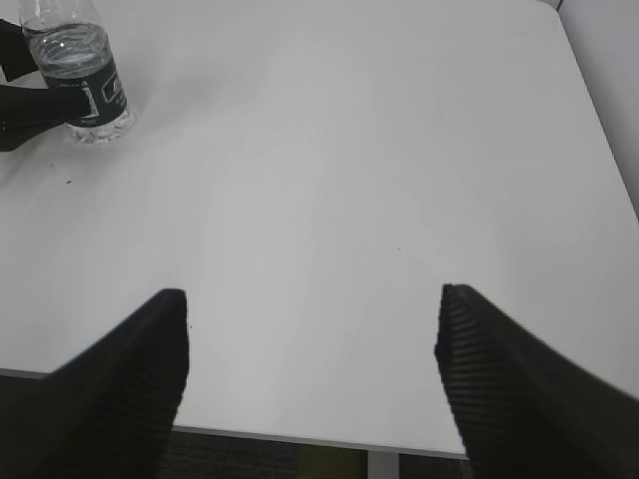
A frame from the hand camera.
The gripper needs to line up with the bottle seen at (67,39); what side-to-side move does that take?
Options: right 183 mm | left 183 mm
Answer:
left 183 mm
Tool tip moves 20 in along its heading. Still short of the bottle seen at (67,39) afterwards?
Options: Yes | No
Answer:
No
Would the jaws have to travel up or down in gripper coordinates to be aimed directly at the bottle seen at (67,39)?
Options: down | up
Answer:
up
